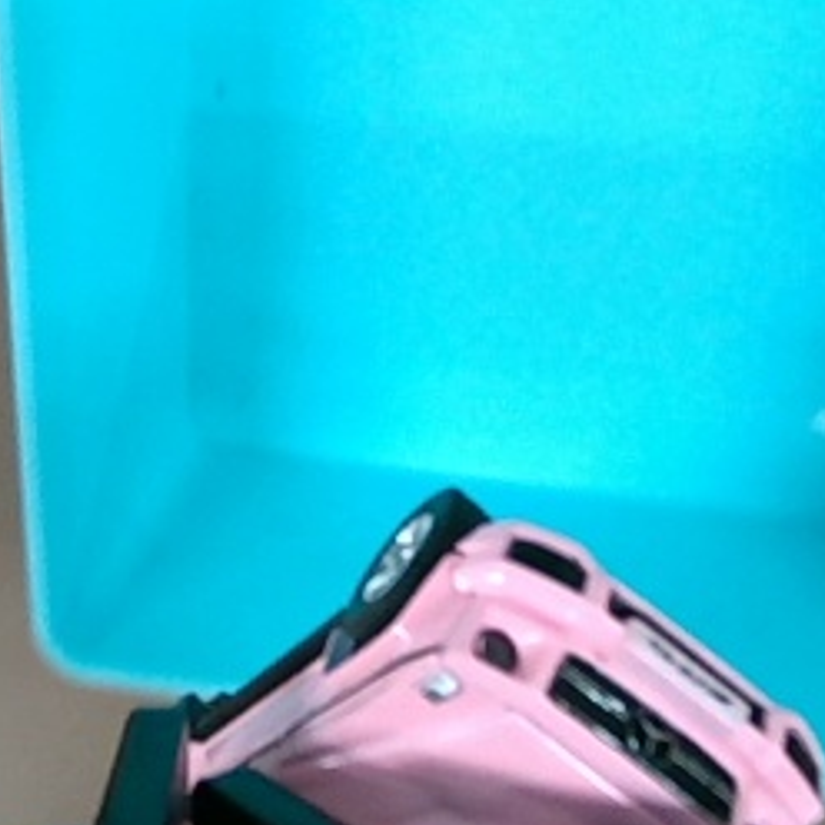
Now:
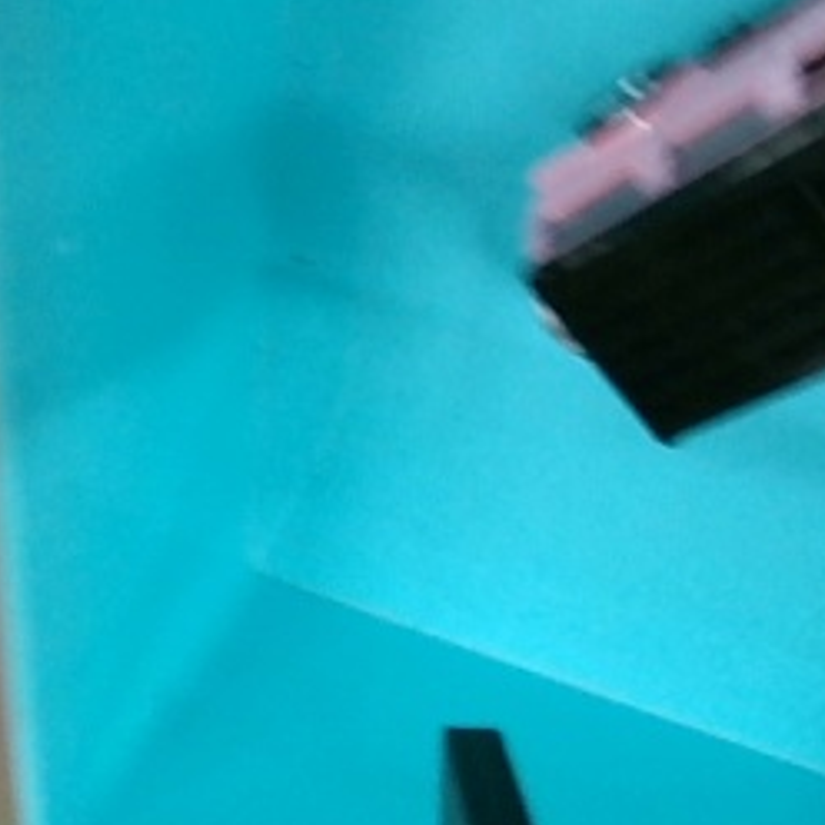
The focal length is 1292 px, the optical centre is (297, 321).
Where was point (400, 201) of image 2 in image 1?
[286, 21]
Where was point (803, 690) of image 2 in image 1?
[695, 426]
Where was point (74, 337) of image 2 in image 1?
[42, 73]
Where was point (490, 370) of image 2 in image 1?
[382, 169]
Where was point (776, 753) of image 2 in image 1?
[686, 503]
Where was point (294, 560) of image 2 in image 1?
[230, 421]
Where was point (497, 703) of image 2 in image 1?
hidden
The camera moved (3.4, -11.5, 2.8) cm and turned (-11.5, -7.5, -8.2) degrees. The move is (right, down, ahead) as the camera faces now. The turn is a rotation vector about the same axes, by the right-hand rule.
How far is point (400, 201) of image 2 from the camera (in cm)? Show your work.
Same point in image 1: (286, 21)
Lens distortion: small
Corrected for the turn = (286, 21) rotated by (11.5, 7.5, 8.2) degrees = (527, -260)
Parallax in y = -260 - 201 = -461 px
Pixels from centre = -260 - 321 = -581 px
Depth = (focal length × move down - pixels from centre × move ahead) / parallax = (1292 × (-11.5) - (-581) × 2.8) / (-461) = (-14858 - (-1626.8)) / (-461) = -13231.2 / (-461) = 28.7 cm
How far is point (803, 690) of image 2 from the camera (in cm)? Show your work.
Same point in image 1: (695, 426)
Lens distortion: small
Corrected for the turn = (695, 426) rotated by (11.5, 7.5, 8.2) degrees = (887, 236)
Parallax in y = 236 - 690 = -454 px
Pixels from centre = 236 - 321 = -85 px
Depth = (focal length × move down - pixels from centre × move ahead) / parallax = (1292 × (-11.5) - (-85) × 2.8) / (-454) = (-14858 - (-238)) / (-454) = -14620 / (-454) = 32.2 cm
